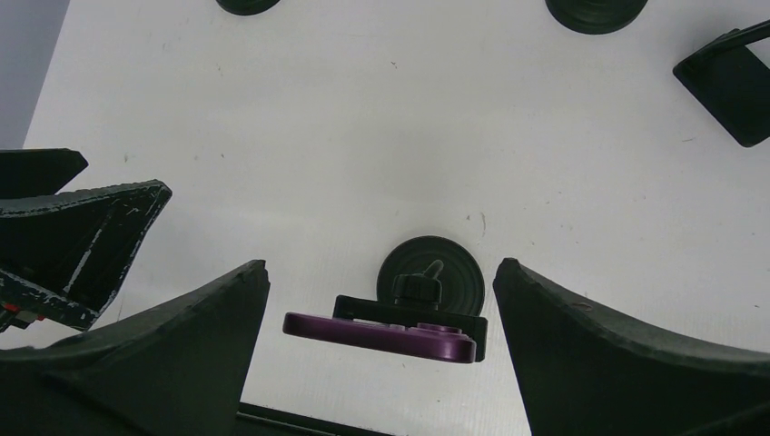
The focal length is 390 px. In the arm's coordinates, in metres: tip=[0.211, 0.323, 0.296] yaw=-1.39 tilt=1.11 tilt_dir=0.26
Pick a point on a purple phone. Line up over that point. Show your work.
Purple phone: pixel (429, 341)
Going straight down, the gripper lands at: (405, 281)
Error right in the image ≈ 0.018 m
Error up in the image ≈ -0.026 m
Image right, in the arm's axes = (cos(yaw), sin(yaw)) = (cos(-1.39), sin(-1.39)) = (0.180, -0.984)
Image up, in the arm's axes = (-sin(yaw), cos(yaw)) = (0.984, 0.180)
Move = error right × image right + error up × image up = 0.018 × (0.180, -0.984) + (-0.026) × (0.984, 0.180) = (-0.022, -0.022) m
Target = tip + move = (0.211, 0.323) + (-0.022, -0.022) = (0.189, 0.301) m
Length of the move = √((-0.022)² + (-0.022)²) = 0.031 m
Lined up before the move (within 0.02 m)? 0.031 ≥ 0.02, so no
